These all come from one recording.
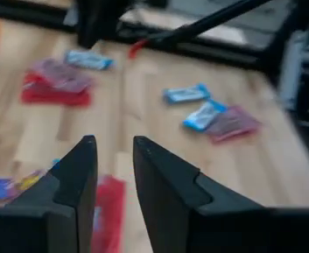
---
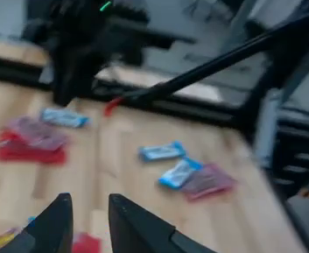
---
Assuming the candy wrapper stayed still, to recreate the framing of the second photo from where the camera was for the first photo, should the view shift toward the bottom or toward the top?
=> toward the top
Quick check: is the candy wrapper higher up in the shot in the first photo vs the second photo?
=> yes
